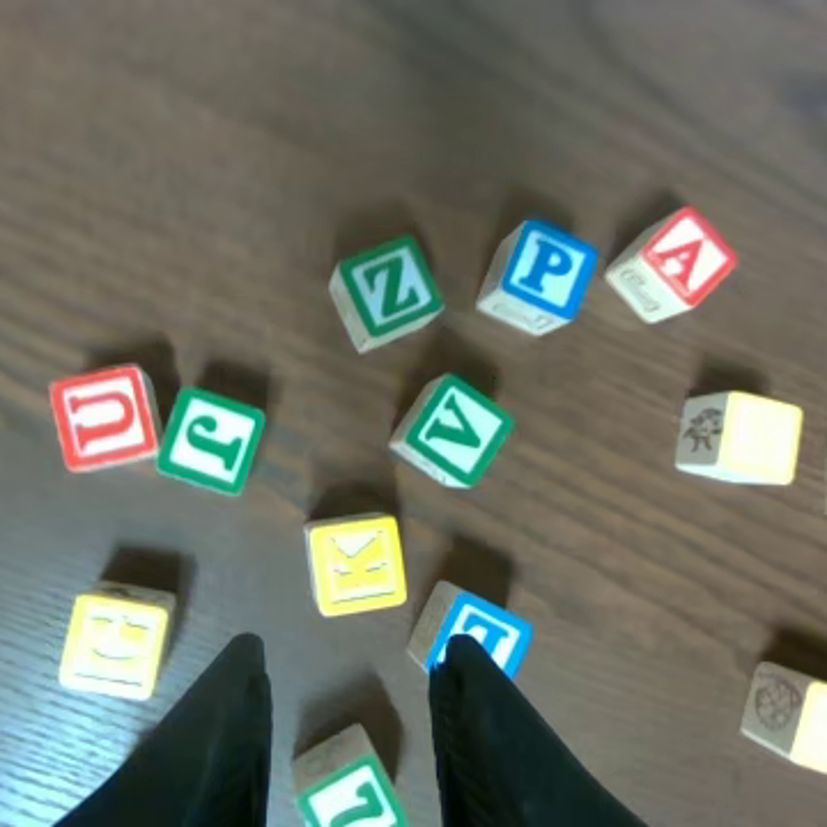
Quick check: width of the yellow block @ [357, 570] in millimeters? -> 32 mm
